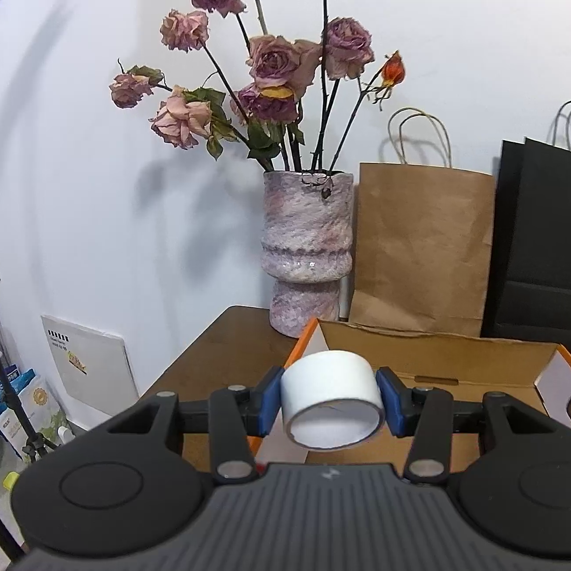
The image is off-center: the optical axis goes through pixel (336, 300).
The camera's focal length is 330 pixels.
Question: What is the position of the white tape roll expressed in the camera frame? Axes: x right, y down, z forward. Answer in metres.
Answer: [-0.001, 0.036, 0.115]

